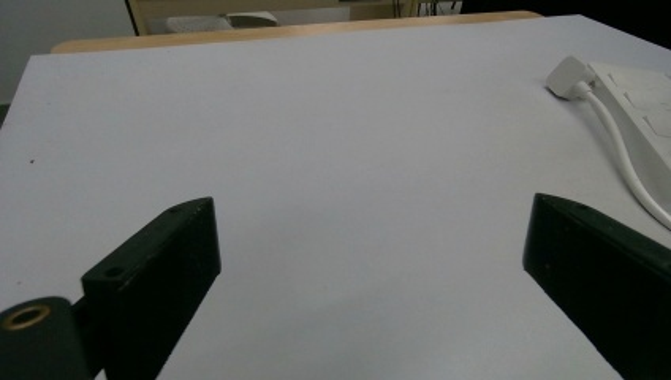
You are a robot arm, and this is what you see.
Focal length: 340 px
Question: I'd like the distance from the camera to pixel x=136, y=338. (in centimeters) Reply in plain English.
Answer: The distance from the camera to pixel x=136, y=338 is 6.3 centimeters.

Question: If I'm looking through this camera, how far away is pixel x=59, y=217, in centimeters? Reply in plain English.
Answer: Pixel x=59, y=217 sits 20.1 centimeters from the camera.

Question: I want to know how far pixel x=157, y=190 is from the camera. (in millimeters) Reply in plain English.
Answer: Seen from the camera, pixel x=157, y=190 lies at a depth of 223 millimeters.

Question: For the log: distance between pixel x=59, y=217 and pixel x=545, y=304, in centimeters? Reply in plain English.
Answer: Straight-line distance, pixel x=59, y=217 to pixel x=545, y=304: 28.1 centimeters.

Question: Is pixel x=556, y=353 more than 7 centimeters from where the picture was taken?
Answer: yes

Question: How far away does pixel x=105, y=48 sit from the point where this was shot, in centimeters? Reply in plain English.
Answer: Pixel x=105, y=48 lies at roughly 39.6 centimeters from the camera.

